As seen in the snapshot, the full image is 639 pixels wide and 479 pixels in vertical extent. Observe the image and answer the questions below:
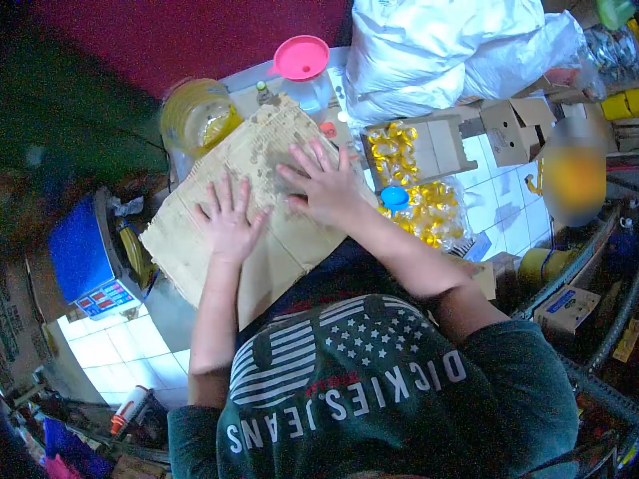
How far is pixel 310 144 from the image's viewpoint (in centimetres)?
40.0

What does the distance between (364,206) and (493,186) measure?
2.895ft

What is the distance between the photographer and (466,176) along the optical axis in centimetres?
86.9

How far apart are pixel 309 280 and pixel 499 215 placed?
966 millimetres

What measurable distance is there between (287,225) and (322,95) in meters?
0.40

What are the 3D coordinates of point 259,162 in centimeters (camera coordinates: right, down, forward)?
(-10.9, -13.9, 42.2)

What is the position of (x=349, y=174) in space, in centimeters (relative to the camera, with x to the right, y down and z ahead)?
(5.0, -10.9, 39.8)

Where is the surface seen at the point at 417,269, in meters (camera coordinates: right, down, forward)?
(0.132, 0.041, 0.311)

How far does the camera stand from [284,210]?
428mm

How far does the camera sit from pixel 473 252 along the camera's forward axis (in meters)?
0.88

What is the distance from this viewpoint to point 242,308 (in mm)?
411

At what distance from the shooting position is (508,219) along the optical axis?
0.89 m

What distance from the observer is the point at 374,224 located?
34.6cm

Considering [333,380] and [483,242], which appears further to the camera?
[483,242]

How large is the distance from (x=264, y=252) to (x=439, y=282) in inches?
11.57

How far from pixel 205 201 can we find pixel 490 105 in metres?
1.09

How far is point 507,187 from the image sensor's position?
0.87 metres

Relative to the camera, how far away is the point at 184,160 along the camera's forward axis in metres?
0.68

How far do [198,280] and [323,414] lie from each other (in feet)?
1.13
